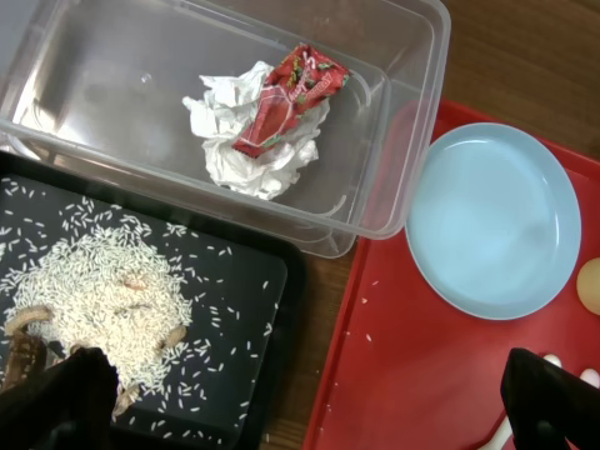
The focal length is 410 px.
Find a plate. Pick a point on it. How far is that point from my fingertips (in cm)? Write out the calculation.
Where the fingertips would meet: pixel (304, 369), depth ≈ 9.5 cm
Plate: pixel (493, 226), depth ≈ 39.4 cm
Forward = object depth - fingertip depth = 39.4 - 9.5 = 29.9 cm
Right of the fingertips ≈ 18.0 cm
Down from the fingertips ≈ -3.3 cm
Distance = sqrt(forward^2 + right^2 + down^2) = sqrt(29.9^2 + 18.0^2 + (-3.3)^2) = 35.1 cm
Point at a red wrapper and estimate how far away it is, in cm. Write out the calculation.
Pixel: (306, 79)
Opposite edges: (265, 83), (299, 118)
Apparent span = sqrt((299 - 265)^2 + (118 - 83)^2) = 49 px
True span ≈ 4.0 cm
Distance = focal length * true span / apparent span = 410 * 4.0 / 49 = 33.5 cm
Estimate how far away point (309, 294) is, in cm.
35.5
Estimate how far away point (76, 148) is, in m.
0.253
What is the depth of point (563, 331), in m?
0.396
